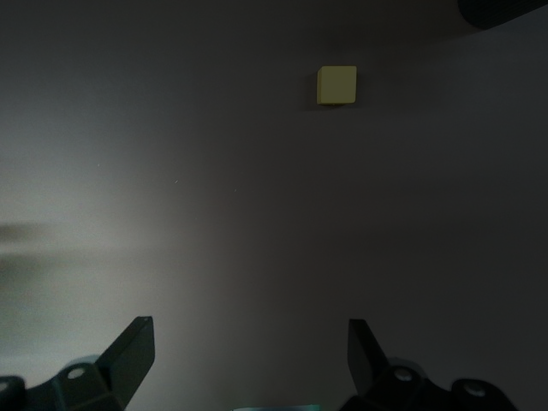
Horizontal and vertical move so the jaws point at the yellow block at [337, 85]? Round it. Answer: right: 0.10 metres, then up: 0.20 metres
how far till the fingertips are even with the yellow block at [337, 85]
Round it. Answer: 0.33 metres
